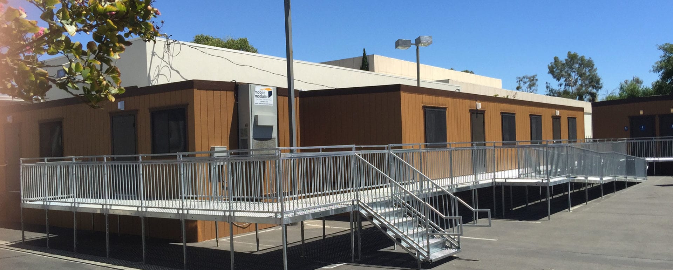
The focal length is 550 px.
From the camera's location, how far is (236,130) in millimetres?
13664

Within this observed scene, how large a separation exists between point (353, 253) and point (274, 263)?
151cm

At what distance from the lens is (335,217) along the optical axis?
622 inches

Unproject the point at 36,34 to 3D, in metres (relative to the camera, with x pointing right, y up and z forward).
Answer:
(-2.51, 0.84, 4.61)

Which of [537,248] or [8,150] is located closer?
[537,248]

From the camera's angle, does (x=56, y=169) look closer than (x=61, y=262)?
No

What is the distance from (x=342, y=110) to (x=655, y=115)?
787 inches

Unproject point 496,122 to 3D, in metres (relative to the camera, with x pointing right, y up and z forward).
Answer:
(5.68, 0.43, 19.56)

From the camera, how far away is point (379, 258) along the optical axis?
10.2 m

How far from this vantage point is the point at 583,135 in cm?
2788

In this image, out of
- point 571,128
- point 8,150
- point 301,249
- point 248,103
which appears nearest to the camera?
point 301,249

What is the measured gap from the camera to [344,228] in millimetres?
14109

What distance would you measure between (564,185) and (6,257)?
18.1 meters

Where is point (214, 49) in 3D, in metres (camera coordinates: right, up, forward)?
(-3.87, 2.71, 17.48)

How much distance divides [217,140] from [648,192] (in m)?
15.4

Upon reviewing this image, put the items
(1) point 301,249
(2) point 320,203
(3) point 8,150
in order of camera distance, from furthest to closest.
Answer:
(3) point 8,150
(1) point 301,249
(2) point 320,203

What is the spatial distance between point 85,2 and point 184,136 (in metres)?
8.00

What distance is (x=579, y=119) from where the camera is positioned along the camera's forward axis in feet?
90.7

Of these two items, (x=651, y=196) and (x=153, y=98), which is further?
(x=651, y=196)

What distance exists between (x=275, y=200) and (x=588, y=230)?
23.4 ft

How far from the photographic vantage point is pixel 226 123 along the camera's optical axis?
13406 mm

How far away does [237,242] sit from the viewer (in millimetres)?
12672

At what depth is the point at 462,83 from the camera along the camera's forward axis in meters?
36.5
